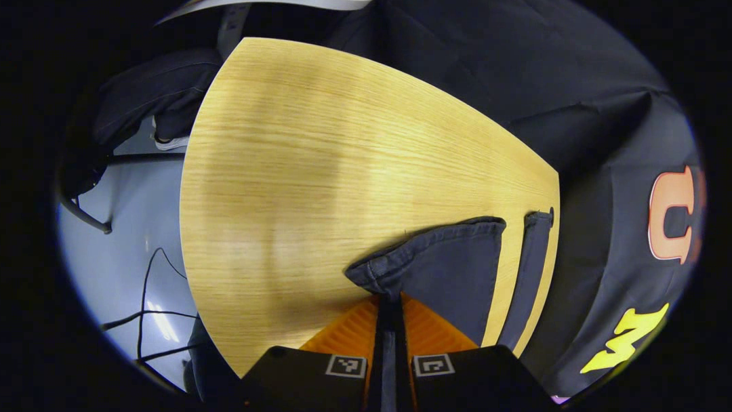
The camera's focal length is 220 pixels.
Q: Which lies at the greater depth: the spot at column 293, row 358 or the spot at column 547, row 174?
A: The spot at column 547, row 174.
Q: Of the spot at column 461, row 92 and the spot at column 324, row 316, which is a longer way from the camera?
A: The spot at column 461, row 92.
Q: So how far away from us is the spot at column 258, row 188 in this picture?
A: Roughly 0.110 m.
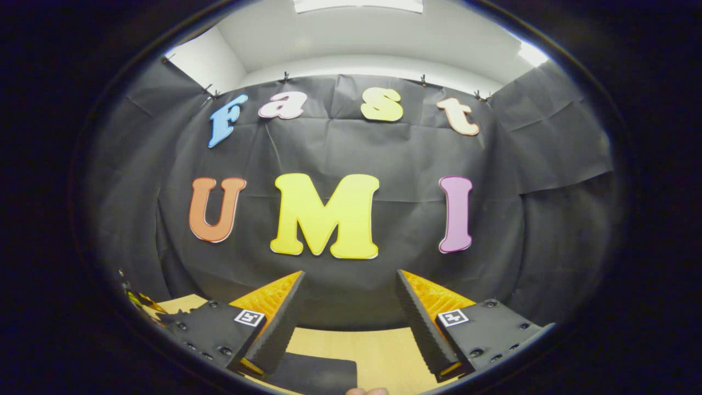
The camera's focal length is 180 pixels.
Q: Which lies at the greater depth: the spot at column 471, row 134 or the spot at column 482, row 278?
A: The spot at column 471, row 134.
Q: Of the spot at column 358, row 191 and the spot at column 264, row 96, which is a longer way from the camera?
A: The spot at column 264, row 96.
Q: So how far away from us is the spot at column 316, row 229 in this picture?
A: Roughly 0.615 m.
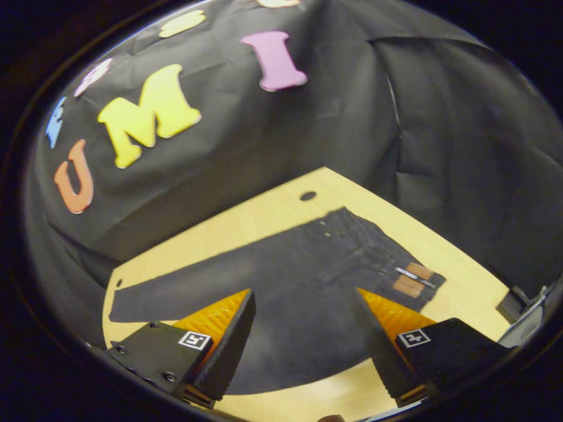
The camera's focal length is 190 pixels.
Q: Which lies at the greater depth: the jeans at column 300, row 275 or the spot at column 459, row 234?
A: The spot at column 459, row 234.
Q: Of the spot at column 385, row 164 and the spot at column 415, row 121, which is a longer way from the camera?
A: The spot at column 385, row 164.
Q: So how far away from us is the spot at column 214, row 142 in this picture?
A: Roughly 0.566 m.
